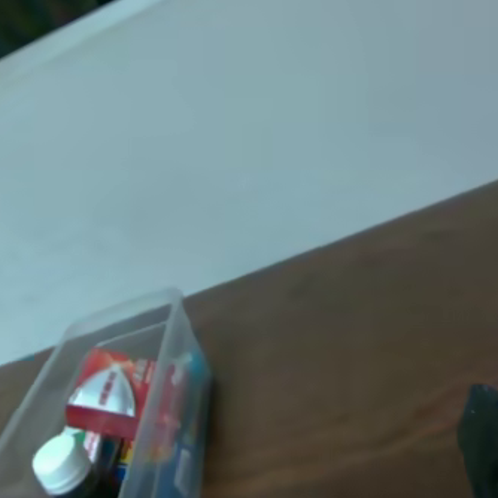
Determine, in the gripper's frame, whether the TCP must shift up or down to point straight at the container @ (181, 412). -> Down
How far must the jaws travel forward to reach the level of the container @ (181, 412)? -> Around 23.1 cm
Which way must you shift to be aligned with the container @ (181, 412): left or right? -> Left
